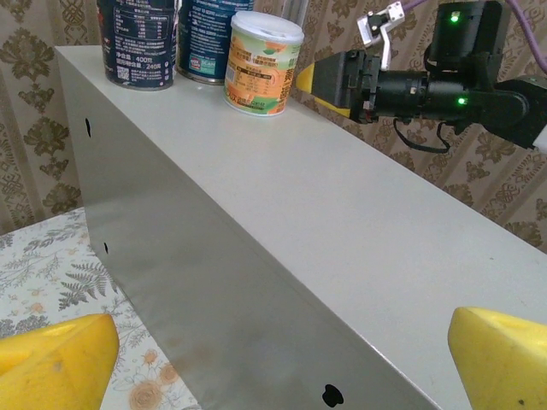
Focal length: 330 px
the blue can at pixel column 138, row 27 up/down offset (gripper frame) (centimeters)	up: 8.7
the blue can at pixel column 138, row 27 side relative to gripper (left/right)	left
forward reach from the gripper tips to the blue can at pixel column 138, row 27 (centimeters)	28.3
